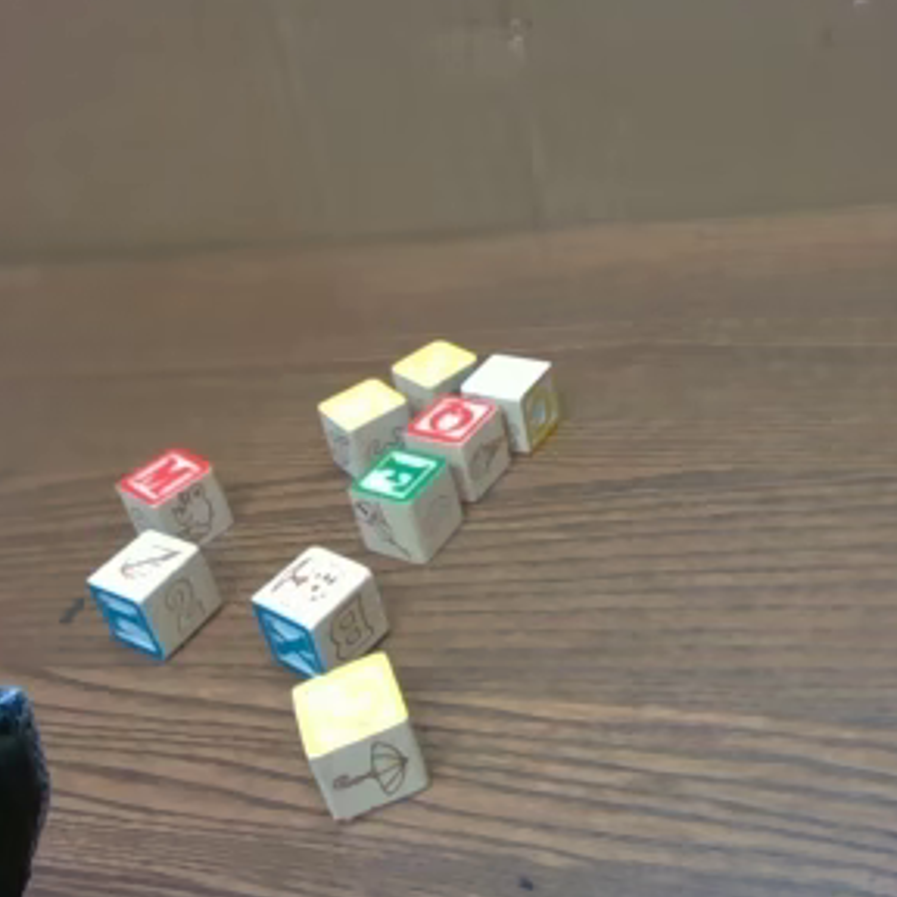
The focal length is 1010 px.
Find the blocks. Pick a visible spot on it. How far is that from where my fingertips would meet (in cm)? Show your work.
Where the fingertips would meet: at (521, 746), depth ≈ 9.5 cm
Blocks: at (316, 608), depth ≈ 33.0 cm
Ahead = object depth − fingertip depth = 33.0 − 9.5 = 23.5 cm
Right of the fingertips ≈ -6.8 cm
Down from the fingertips ≈ 4.2 cm
Straight-line distance = √(ahead² + right² + down²) = √(23.5² + (-6.8)² + 4.2²) = 24.8 cm
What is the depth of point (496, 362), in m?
0.446
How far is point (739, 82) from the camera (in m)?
0.573
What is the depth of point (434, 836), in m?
0.284
